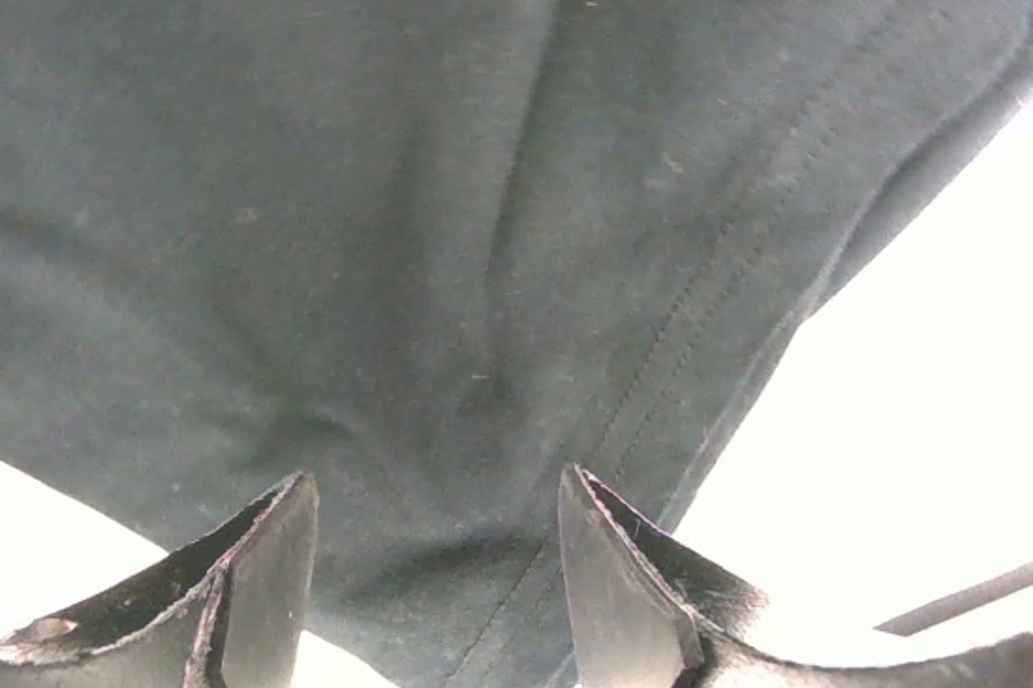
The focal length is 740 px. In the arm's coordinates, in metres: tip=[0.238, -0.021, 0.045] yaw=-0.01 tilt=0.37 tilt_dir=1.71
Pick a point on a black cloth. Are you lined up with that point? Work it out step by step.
Black cloth: at (425, 226)
Spot straight below the gripper: (440, 426)
Gap right in the picture: about -0.003 m
Gap up in the picture: about 0.046 m
Picture right, in the arm's axes = (cos(yaw), sin(yaw)) = (cos(-0.01), sin(-0.01)) = (1.000, -0.010)
Picture up, in the arm's axes = (-sin(yaw), cos(yaw)) = (0.010, 1.000)
Move = gap right * picture right + gap up * picture up = -0.003 * (1.000, -0.010) + 0.046 * (0.010, 1.000) = (-0.003, 0.046) m
New position = tip + move = (0.238, -0.021) + (-0.003, 0.046) = (0.235, 0.025) m
Length of the move = sqrt((-0.003)^2 + 0.046^2) = 0.046 m
Lined up (within 0.02 m)? 0.046 >= 0.02, so no
